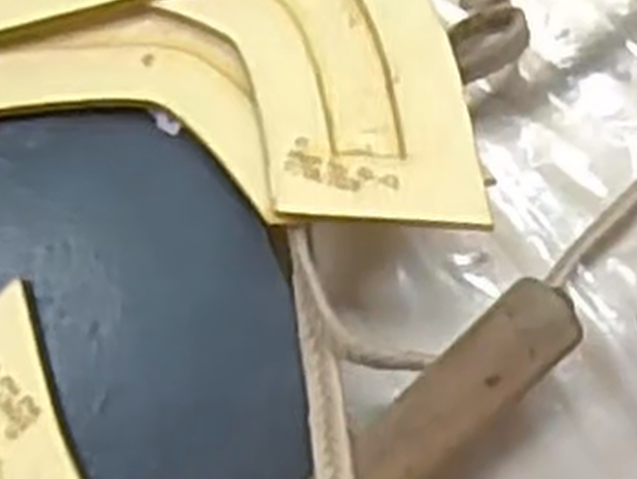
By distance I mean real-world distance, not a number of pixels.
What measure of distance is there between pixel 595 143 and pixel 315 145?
0.101 metres

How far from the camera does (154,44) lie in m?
0.394

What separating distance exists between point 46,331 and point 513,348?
138 mm

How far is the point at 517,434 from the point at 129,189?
141mm

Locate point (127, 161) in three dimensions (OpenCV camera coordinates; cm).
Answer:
(-5.8, -2.4, 39.4)

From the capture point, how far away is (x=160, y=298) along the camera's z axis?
0.385 metres

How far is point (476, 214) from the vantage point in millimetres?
353

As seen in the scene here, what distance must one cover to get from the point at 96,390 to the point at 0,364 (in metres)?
0.028

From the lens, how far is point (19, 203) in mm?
393

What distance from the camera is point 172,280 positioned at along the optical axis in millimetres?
386

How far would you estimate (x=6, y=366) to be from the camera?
37.8 centimetres

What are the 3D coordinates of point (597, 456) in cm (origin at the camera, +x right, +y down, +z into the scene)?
(8.5, 6.6, 38.7)

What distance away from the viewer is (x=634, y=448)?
1.266ft

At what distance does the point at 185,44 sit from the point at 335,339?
103mm

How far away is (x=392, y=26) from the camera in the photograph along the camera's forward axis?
38.0 centimetres

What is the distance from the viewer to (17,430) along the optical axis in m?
0.374

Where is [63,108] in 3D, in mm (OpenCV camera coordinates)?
(-79, -41, 397)
